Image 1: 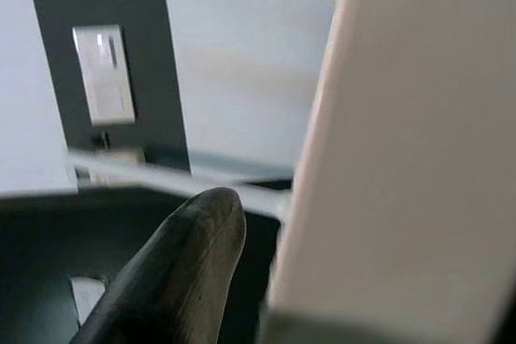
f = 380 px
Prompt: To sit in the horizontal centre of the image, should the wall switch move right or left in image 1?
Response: Right

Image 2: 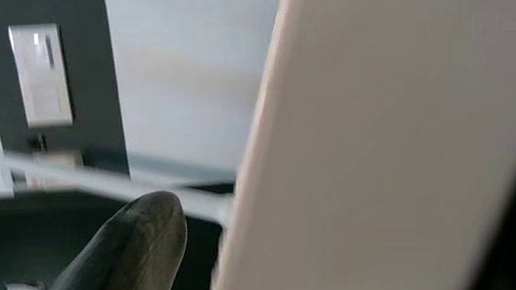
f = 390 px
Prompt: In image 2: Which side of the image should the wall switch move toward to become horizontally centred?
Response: Right

